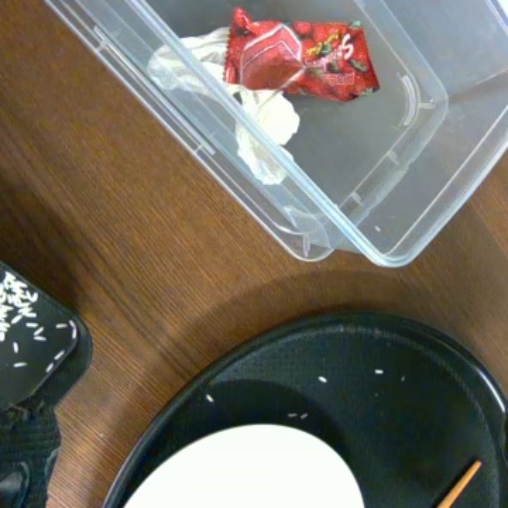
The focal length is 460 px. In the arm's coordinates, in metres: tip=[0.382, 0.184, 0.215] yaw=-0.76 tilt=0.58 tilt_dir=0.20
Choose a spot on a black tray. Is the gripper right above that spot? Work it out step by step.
Black tray: pixel (4, 443)
Where the gripper would land: (162, 306)
Gap right in the image ≈ -0.050 m
Gap up in the image ≈ 0.000 m
Image right, in the arm's axes = (cos(yaw), sin(yaw)) = (cos(-0.76), sin(-0.76)) = (0.725, -0.689)
Image up, in the arm's axes = (-sin(yaw), cos(yaw)) = (0.689, 0.725)
Move = gap right × image right + gap up × image up = -0.050 × (0.725, -0.689) + 0.000 × (0.689, 0.725) = (-0.036, 0.034) m
Goal = tip + move = (0.382, 0.184) + (-0.036, 0.034) = (0.346, 0.218) m
Distance to move = √((-0.036)² + 0.034²) = 0.050 m
Lined up (within 0.02 m)? 0.050 ≥ 0.02, so no
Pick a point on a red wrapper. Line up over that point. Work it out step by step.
Red wrapper: pixel (305, 57)
Where the gripper would land: (162, 306)
Gap right in the image ≈ 0.088 m
Gap up in the image ≈ 0.169 m
Image right, in the arm's axes = (cos(yaw), sin(yaw)) = (cos(-0.76), sin(-0.76)) = (0.725, -0.689)
Image up, in the arm's axes = (-sin(yaw), cos(yaw)) = (0.689, 0.725)
Move = gap right × image right + gap up × image up = 0.088 × (0.725, -0.689) + 0.169 × (0.689, 0.725) = (0.180, 0.062) m
Goal = tip + move = (0.382, 0.184) + (0.180, 0.062) = (0.562, 0.246) m
Distance to move = √(0.180² + 0.062²) = 0.190 m
Lined up already (within 0.02 m)? 0.190 ≥ 0.02, so no
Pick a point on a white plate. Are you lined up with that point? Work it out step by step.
White plate: pixel (264, 466)
Where the gripper would land: (162, 306)
Gap right in the image ≈ 0.071 m
Gap up in the image ≈ -0.115 m
Image right, in the arm's axes = (cos(yaw), sin(yaw)) = (cos(-0.76), sin(-0.76)) = (0.725, -0.689)
Image up, in the arm's axes = (-sin(yaw), cos(yaw)) = (0.689, 0.725)
Move = gap right × image right + gap up × image up = 0.071 × (0.725, -0.689) + (-0.115) × (0.689, 0.725) = (-0.028, -0.132) m
Goal = tip + move = (0.382, 0.184) + (-0.028, -0.132) = (0.354, 0.052) m
Distance to move = √((-0.028)² + (-0.132)²) = 0.135 m
Lined up (within 0.02 m)? 0.135 ≥ 0.02, so no
